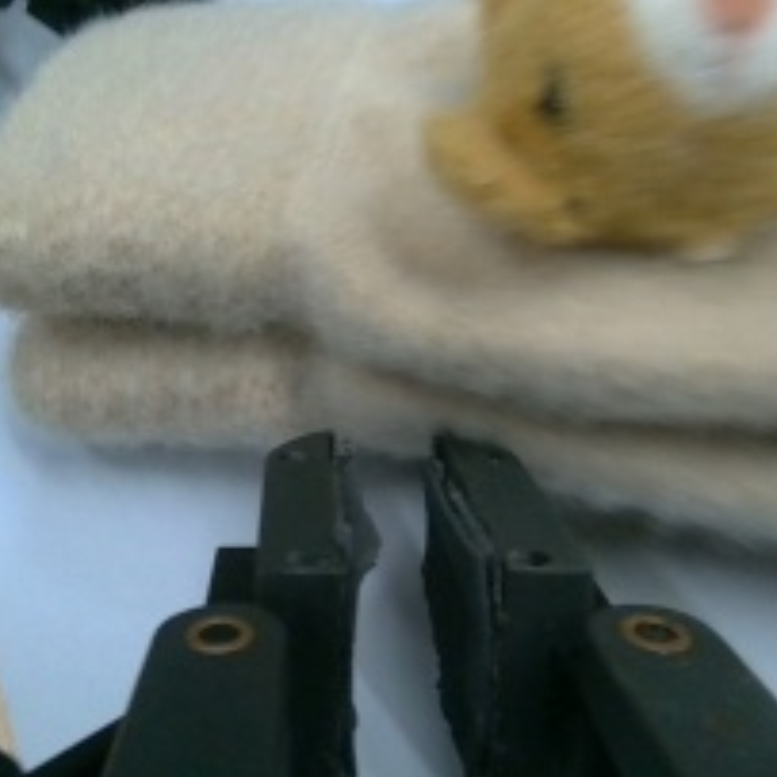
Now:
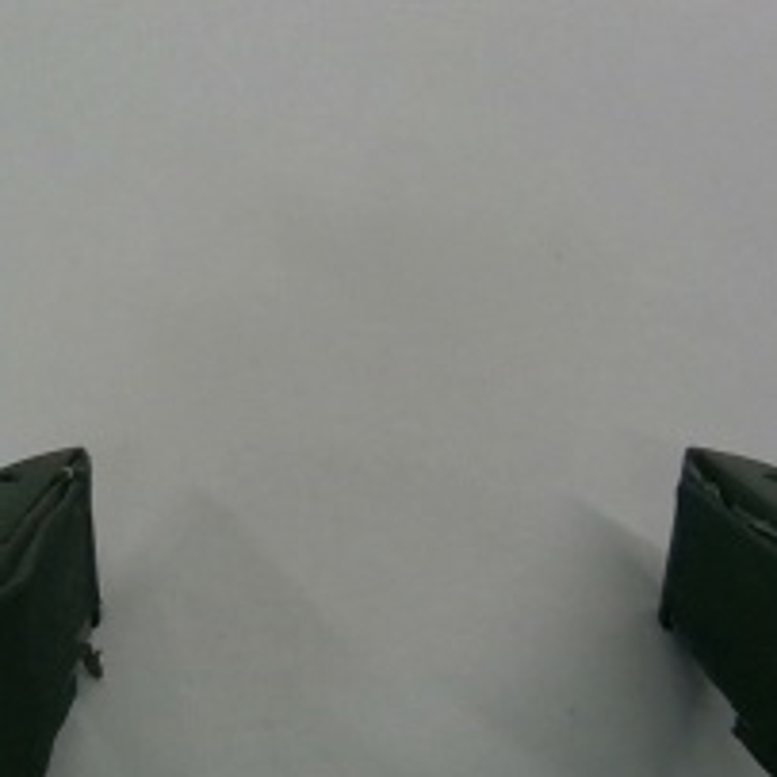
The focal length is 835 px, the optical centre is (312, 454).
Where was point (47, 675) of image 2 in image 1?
on the gripper
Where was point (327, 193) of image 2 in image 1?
out of view
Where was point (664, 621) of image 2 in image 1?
on the gripper
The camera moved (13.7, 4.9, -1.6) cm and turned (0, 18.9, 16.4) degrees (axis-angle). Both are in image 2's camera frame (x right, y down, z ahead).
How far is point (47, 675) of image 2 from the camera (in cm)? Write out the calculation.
In image 1: it moves with the camera, so can't triangulate
Estimated depth ~ 7.5 cm
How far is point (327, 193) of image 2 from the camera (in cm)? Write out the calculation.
In image 1: out of view, so can't triangulate
Estimated depth ~ 14.4 cm
